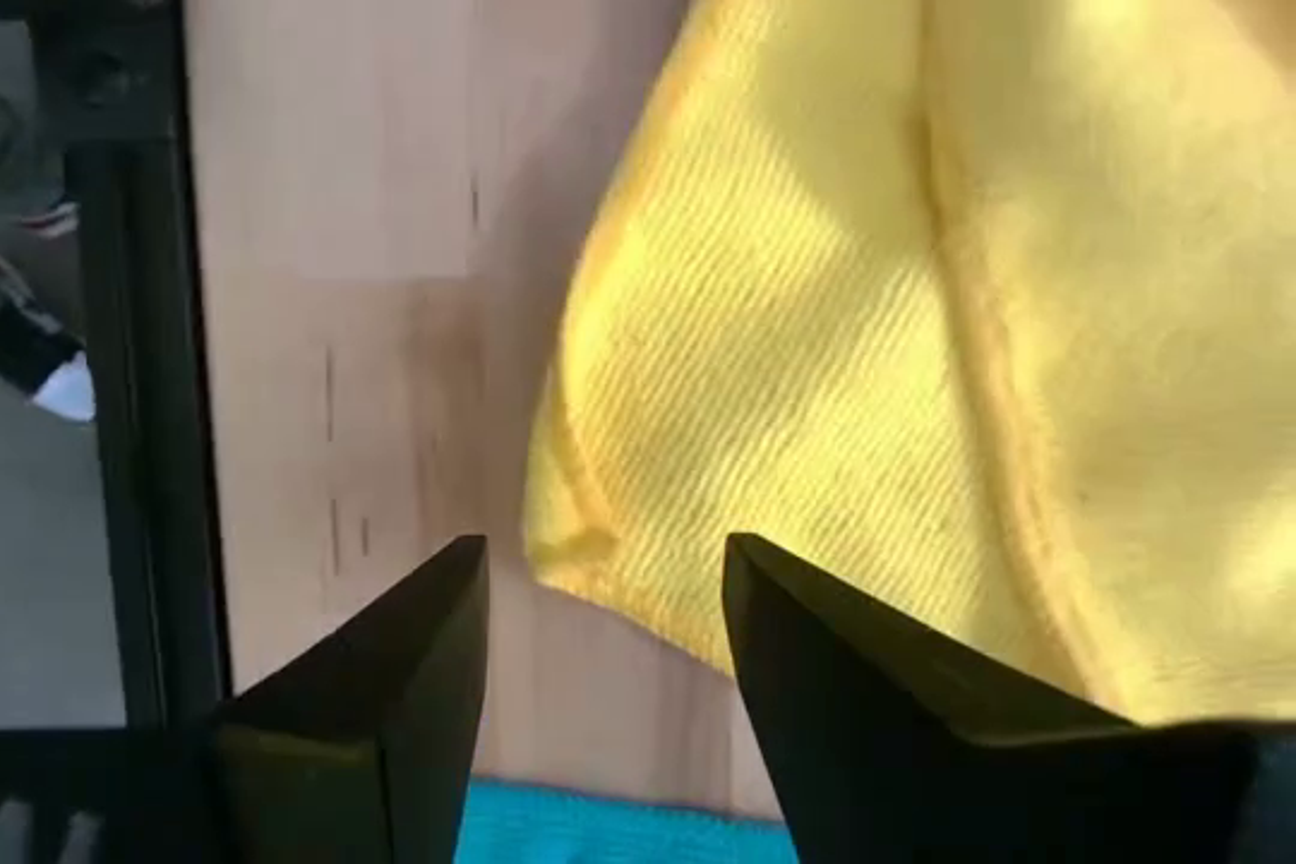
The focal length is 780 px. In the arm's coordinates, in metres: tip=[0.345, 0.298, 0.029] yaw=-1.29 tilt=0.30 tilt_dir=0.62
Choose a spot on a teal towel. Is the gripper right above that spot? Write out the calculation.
Teal towel: at (536, 826)
Going straight down, the gripper lands at: (619, 522)
Offset right in the image ≈ -0.015 m
Offset up in the image ≈ -0.059 m
Image right, in the arm's axes = (cos(yaw), sin(yaw)) = (cos(-1.29), sin(-1.29)) = (0.277, -0.961)
Image up, in the arm's axes = (-sin(yaw), cos(yaw)) = (0.961, 0.277)
Move = offset right · image right + offset up · image up = -0.015 · (0.277, -0.961) + (-0.059) · (0.961, 0.277) = (-0.061, -0.002) m
Target = tip + move = (0.345, 0.298) + (-0.061, -0.002) = (0.284, 0.296) m
Distance to move = √((-0.061)² + (-0.002)²) = 0.061 m
Lined up (within 0.02 m)? 0.061 ≥ 0.02, so no
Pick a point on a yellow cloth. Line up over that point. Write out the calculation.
Yellow cloth: at (925, 361)
Going straight down, the gripper lands at: (619, 522)
Offset right in the image ≈ 0.054 m
Offset up in the image ≈ 0.029 m
Image right, in the arm's axes = (cos(yaw), sin(yaw)) = (cos(-1.29), sin(-1.29)) = (0.277, -0.961)
Image up, in the arm's axes = (-sin(yaw), cos(yaw)) = (0.961, 0.277)
Move = offset right · image right + offset up · image up = 0.054 · (0.277, -0.961) + 0.029 · (0.961, 0.277) = (0.043, -0.044) m
Target = tip + move = (0.345, 0.298) + (0.043, -0.044) = (0.388, 0.254) m
Distance to move = √(0.043² + (-0.044)²) = 0.062 m
Lined up before the move (within 0.02 m)? 0.062 ≥ 0.02, so no
